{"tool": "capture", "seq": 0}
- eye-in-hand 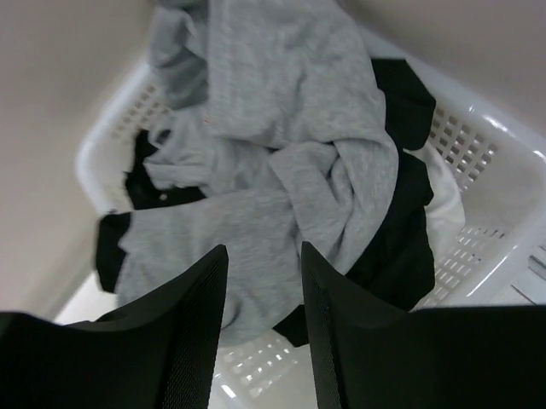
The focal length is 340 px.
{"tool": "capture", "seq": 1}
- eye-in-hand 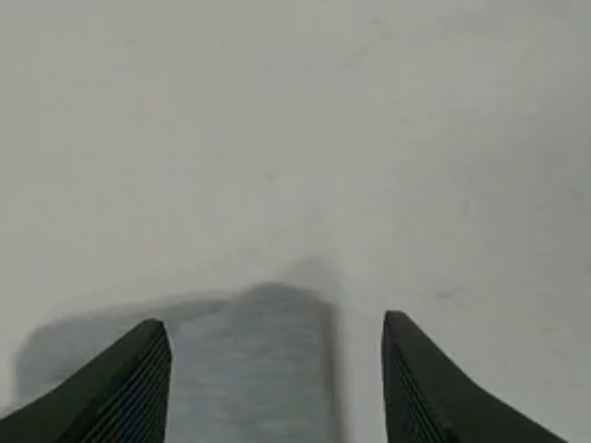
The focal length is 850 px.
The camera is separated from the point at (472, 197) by 11.4 inches.
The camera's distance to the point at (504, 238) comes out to 10.9 inches.
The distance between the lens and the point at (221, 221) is 14.7 inches.
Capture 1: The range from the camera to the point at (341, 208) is 12.9 inches.
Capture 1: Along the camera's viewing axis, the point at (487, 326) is 10.8 inches out.
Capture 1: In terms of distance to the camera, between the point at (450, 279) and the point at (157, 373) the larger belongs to the point at (450, 279).
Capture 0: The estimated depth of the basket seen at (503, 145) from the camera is 8.0 inches.
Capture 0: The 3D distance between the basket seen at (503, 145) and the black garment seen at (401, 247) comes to 3.6 inches.
